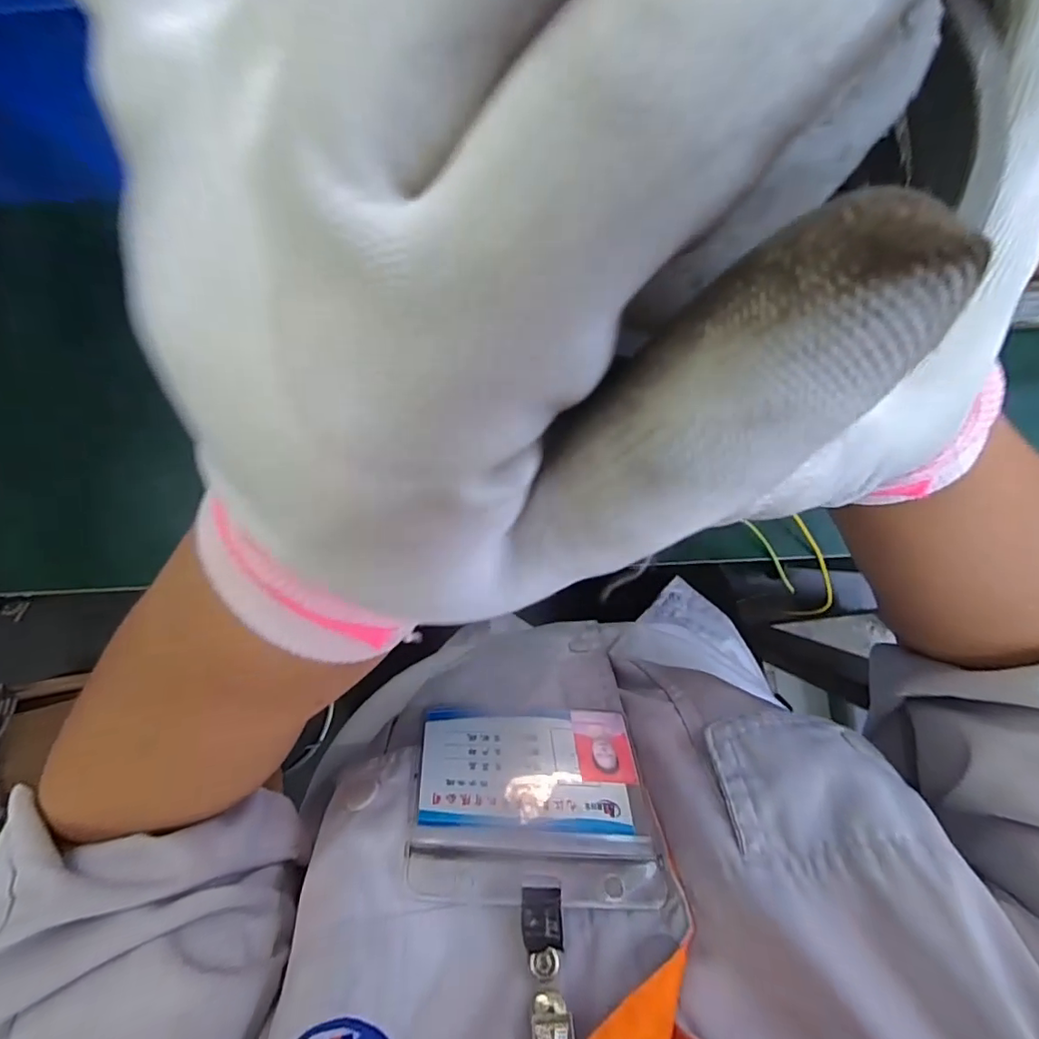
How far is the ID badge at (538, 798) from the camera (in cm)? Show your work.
Opposite edges: (406, 873), (670, 873)
Actual span: about 10.9 cm
Span in the image = 670 - 406 = 264 px
Focal length: about 530 px
Distance from the camera = focal length * actual span / span in the image = 530 * 10.9 / 264 = 21.9 cm
